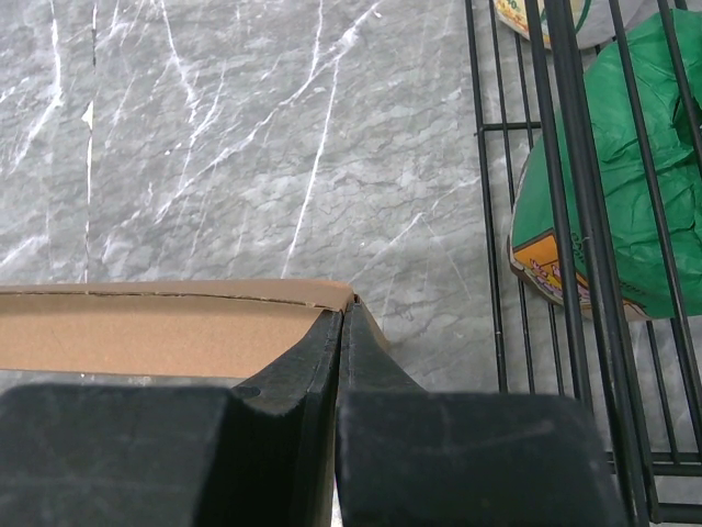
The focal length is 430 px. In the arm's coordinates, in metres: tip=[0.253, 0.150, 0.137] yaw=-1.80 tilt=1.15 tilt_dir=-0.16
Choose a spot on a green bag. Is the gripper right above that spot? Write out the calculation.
Green bag: pixel (630, 209)
Where the gripper would land: (385, 345)
Gap right in the image: about 0.103 m
Gap up in the image: about 0.038 m
Image right, in the arm's axes = (cos(yaw), sin(yaw)) = (cos(-1.80), sin(-1.80)) = (-0.227, -0.974)
Image up, in the arm's axes = (-sin(yaw), cos(yaw)) = (0.974, -0.227)
Move = gap right * image right + gap up * image up = 0.103 * (-0.227, -0.974) + 0.038 * (0.974, -0.227) = (0.014, -0.109) m
New position = tip + move = (0.253, 0.150) + (0.014, -0.109) = (0.267, 0.041) m
Length of the move = sqrt(0.014^2 + (-0.109)^2) = 0.110 m
Lined up (within 0.02 m)? 0.110 >= 0.02, so no
